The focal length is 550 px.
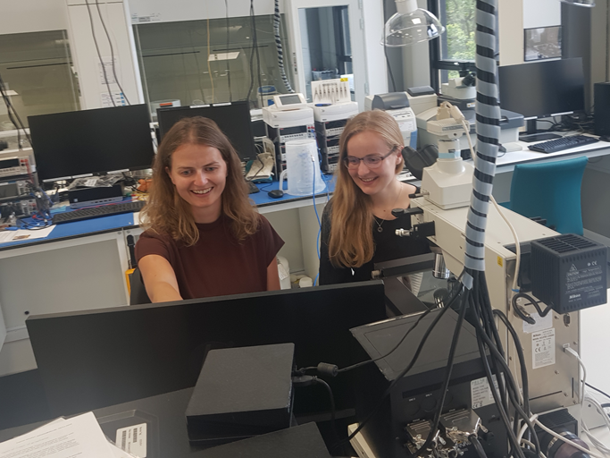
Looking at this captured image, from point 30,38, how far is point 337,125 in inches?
112

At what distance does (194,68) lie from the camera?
508cm

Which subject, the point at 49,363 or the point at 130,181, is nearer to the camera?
the point at 49,363

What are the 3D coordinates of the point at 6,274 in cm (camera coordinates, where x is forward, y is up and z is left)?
(313, -26, 169)

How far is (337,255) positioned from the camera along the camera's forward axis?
70.3 inches

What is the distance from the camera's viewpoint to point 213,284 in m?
1.79

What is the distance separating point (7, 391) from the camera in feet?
9.46

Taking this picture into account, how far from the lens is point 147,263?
1650 mm

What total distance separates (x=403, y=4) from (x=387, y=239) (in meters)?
0.95

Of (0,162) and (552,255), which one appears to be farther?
(0,162)

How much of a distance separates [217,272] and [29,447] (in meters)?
1.21

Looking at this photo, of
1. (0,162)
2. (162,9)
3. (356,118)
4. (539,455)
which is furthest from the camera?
(162,9)

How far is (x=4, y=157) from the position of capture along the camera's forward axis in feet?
9.54

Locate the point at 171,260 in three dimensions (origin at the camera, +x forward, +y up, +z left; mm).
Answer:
(1726, -100, 418)

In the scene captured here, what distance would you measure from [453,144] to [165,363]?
695mm

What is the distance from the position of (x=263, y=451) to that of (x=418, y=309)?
499 mm

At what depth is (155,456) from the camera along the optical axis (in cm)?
59

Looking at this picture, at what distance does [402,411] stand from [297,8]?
4.58m

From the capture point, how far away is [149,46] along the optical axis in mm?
4896

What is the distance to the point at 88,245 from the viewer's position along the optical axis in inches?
127

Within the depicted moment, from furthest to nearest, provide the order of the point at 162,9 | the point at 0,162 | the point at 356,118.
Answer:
the point at 162,9, the point at 0,162, the point at 356,118

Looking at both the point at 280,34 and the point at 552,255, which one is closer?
the point at 552,255

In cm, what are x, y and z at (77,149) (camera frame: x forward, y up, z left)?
(302, 43, 125)
